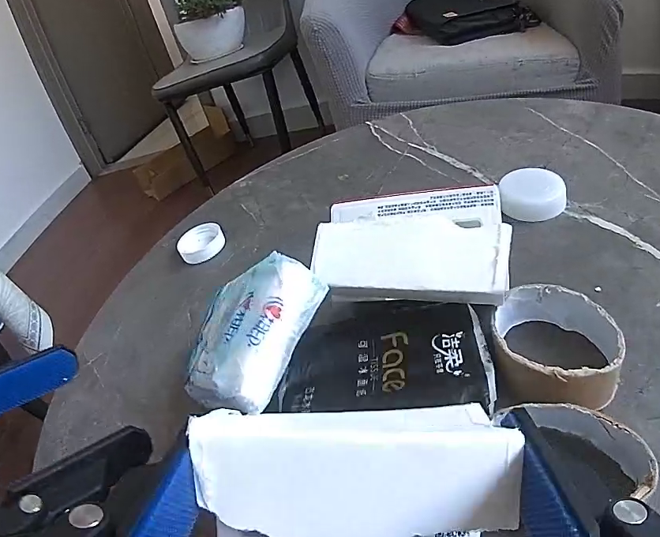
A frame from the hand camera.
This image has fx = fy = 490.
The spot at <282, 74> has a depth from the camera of 1.687 m.
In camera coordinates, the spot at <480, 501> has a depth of 0.094 m.
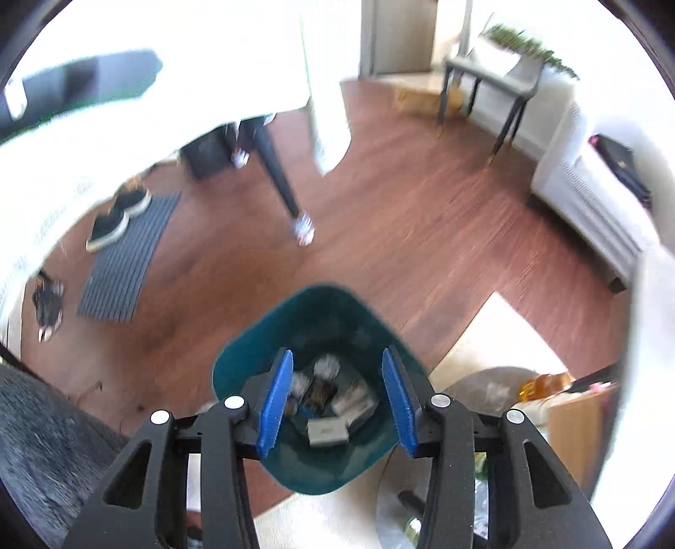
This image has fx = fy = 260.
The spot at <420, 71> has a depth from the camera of 1.756 m.
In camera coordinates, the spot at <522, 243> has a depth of 0.735 m.
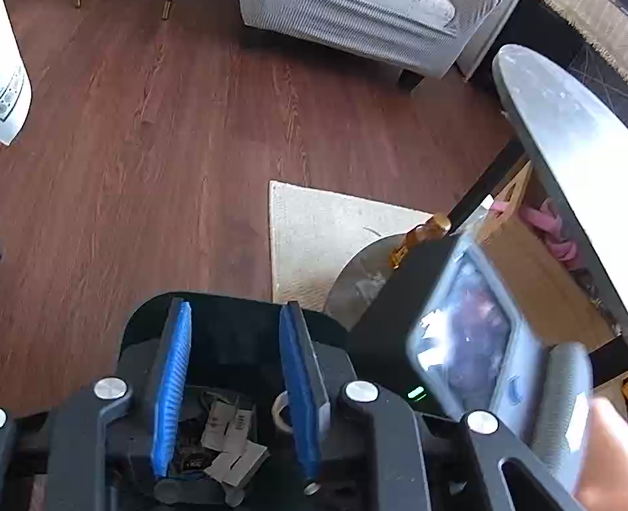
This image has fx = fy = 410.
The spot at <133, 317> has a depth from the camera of 0.314 m.
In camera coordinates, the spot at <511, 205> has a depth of 0.385 m.
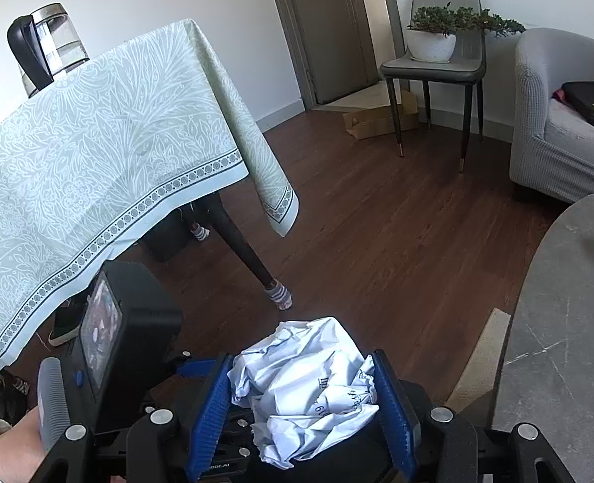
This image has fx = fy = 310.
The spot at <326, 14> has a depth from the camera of 1.886 m.
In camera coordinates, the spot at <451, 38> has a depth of 0.919 m.
